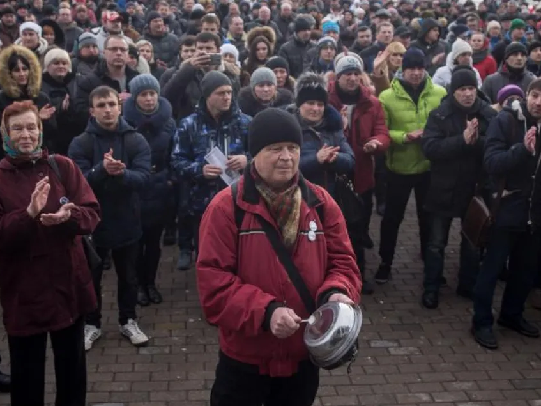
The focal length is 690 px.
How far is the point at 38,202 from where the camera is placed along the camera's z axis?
12.5ft

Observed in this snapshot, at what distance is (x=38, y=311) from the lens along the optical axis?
4076 mm

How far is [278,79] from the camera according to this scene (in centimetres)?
798

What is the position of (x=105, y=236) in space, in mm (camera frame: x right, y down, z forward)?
(-1321, 265, 5541)

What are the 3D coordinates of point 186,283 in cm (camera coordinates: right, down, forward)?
(-87, 83, 718)

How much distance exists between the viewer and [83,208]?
13.9 feet

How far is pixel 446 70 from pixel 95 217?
6027 mm

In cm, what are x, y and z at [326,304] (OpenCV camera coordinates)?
(26, 47, 324)

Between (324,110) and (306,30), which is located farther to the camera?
(306,30)

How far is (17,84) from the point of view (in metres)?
6.59

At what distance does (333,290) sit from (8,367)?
128 inches

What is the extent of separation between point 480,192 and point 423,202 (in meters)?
0.67

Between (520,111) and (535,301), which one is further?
(535,301)

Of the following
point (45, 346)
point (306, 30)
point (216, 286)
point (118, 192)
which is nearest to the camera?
point (216, 286)

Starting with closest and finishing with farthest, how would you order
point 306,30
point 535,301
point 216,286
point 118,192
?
point 216,286
point 118,192
point 535,301
point 306,30

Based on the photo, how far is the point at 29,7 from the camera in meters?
15.4

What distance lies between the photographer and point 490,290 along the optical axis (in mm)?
6046

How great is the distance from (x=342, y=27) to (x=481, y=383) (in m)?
12.0

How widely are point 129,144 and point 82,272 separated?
1.60 m

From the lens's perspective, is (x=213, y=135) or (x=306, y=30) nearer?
(x=213, y=135)

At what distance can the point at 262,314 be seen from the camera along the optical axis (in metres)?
3.18

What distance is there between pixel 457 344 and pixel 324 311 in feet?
10.4

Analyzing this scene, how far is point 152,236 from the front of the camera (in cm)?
639
